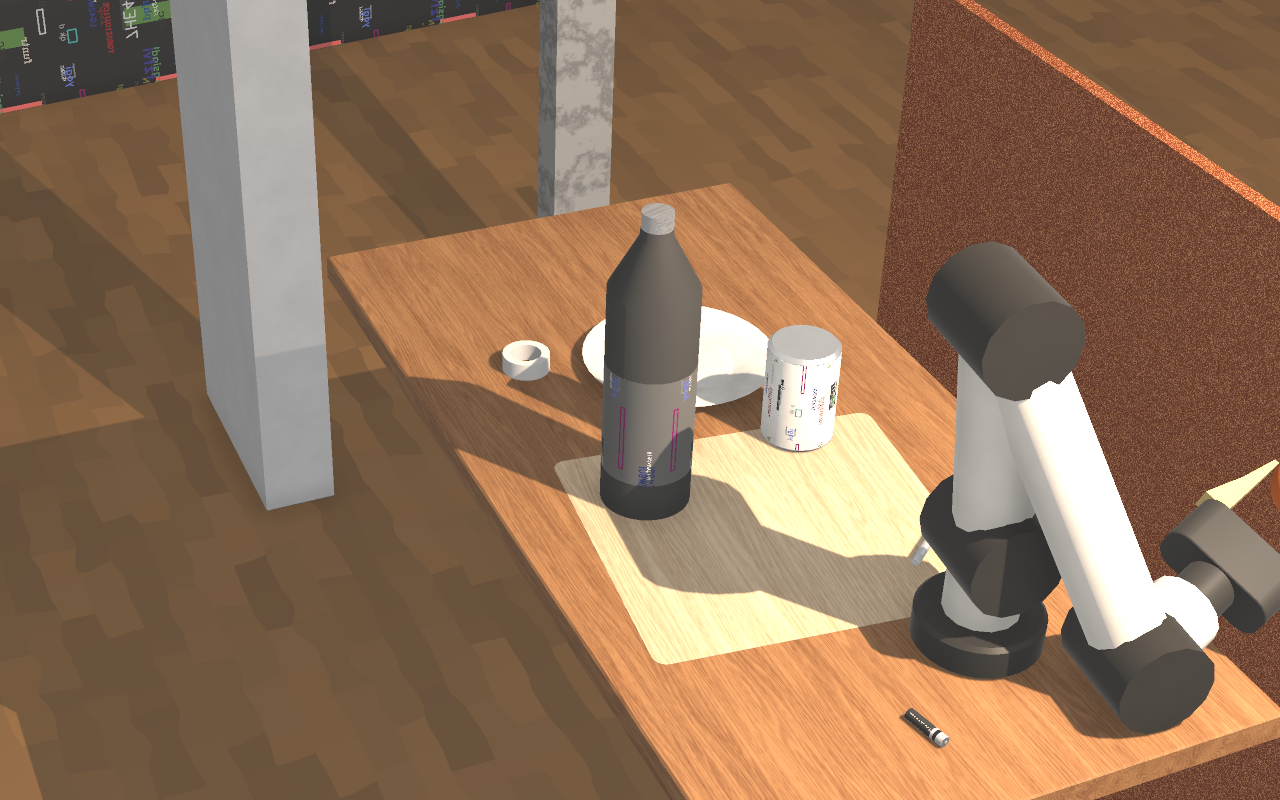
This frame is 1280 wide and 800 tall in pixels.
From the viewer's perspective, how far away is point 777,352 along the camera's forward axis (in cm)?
200.6

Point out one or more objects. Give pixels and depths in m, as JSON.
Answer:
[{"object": "can", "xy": [800, 388], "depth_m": 2.008}]

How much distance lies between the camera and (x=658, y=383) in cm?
186.4

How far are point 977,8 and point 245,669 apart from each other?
4.420 feet

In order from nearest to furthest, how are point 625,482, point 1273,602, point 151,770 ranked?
1. point 1273,602
2. point 625,482
3. point 151,770

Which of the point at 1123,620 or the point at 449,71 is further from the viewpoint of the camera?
the point at 449,71

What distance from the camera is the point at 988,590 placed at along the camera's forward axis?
1722 mm

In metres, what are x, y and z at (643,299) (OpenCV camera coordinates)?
(0.003, -0.090, 1.821)

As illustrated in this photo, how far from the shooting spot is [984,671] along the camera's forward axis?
1766 mm

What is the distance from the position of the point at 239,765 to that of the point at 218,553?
0.465m

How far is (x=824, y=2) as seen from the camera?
4.970 meters

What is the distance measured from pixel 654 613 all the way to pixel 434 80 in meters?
2.864

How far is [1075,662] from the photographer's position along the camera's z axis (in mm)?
1755

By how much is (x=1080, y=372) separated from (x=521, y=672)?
3.102ft

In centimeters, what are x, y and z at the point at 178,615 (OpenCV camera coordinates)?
(-66.9, 31.2, 295.3)

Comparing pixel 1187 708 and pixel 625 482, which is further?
pixel 625 482

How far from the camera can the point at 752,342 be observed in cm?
220.3

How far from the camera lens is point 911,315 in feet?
8.853
